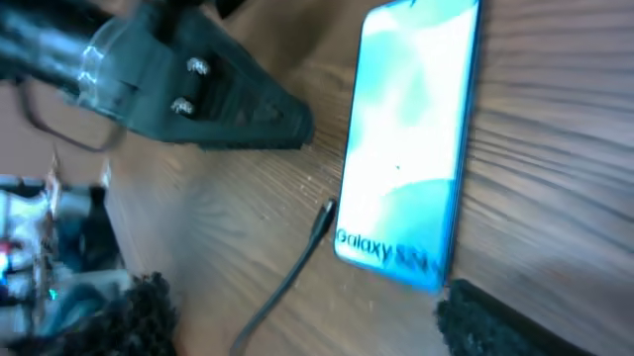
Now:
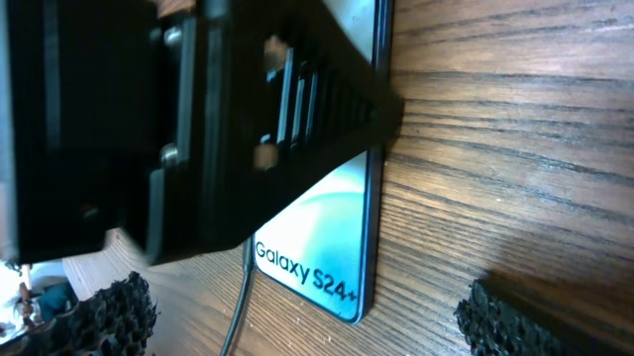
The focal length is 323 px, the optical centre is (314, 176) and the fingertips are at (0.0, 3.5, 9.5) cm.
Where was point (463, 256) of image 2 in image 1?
[508, 263]
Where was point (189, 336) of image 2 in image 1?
[230, 285]
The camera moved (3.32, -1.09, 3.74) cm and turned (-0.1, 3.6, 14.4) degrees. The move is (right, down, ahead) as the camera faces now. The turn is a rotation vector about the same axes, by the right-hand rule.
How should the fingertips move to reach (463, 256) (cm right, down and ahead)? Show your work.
Match in image 1: (508, 263)
Lens distortion: small
Corrected for the turn = (508, 263) rotated by (0.1, -3.6, -14.4) degrees = (496, 213)
Disparity in y = 213 - 256 = -43 px
Pixels from centre = 213 - 176 = 37 px
Depth = (focal length · move down - pixels from centre · move ahead) / disparity = (323 · (-1.09) - 37 · 3.74) / (-43) = (-352.07 - 138.38) / (-43) = -490.45 / (-43) = 11.4 cm
Right of the camera = (x - centre x) · depth / focal length = (463 - 314) · 11.4 / 323 = 5.3 cm
Down from the camera = (y - centre y) · depth / focal length = (256 - 176) · 11.4 / 323 = 2.8 cm
Offset = (right, down, depth) - fingertips = (5.3, 2.8, 11.4) - (0.0, 3.5, 9.5) = (5.3, -0.7, 1.9) cm
If I closed now, would that point be between the fingertips? no
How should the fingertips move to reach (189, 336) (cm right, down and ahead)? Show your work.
Match in image 1: (230, 285)
Lens distortion: small
Corrected for the turn = (230, 285) rotated by (0.1, -3.6, -14.4) degrees = (239, 306)
Disparity in x = 239 - 189 = 50 px
Pixels from centre = 239 - 314 = -75 px
Depth = (focal length · move right - pixels from centre · move ahead) / disparity = (323 · 3.32 - (-75) · 3.74) / 50 = (1072.36 - (-280.5)) / 50 = 1352.86 / 50 = 27.1 cm
Right of the camera ≈ -10.5 cm
Down from the camera ≈ 13.7 cm
Offset = (right, down, depth) - fingertips = (-10.5, 13.7, 27.1) - (0.0, 3.5, 9.5) = (-10.5, 10.2, 17.6) cm
If I closed now, would that point be between the fingertips? no
